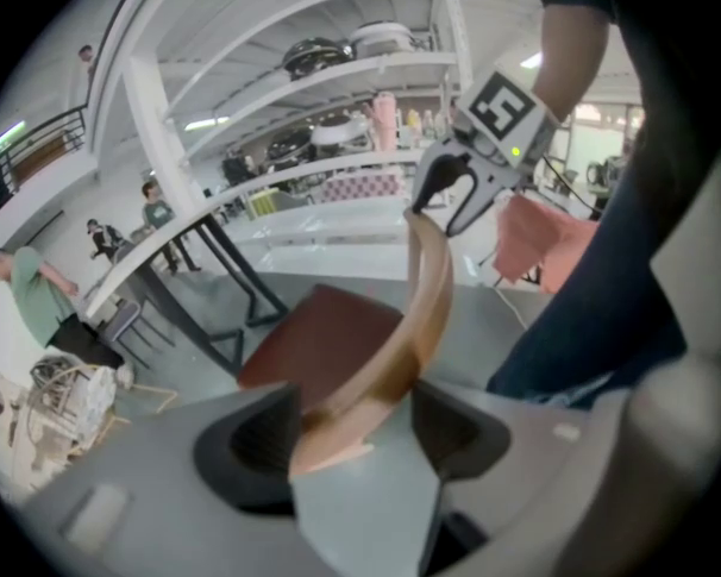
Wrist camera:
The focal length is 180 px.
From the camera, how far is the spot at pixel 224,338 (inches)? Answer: 38.2 in
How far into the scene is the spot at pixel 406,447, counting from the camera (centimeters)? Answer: 51.2 cm
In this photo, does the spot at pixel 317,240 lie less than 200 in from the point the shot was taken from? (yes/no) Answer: Yes
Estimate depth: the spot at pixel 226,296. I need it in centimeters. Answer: 132.0 cm
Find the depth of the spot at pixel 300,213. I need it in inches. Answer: 58.1 in
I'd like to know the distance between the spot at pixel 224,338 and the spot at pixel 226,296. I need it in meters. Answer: 0.508 m
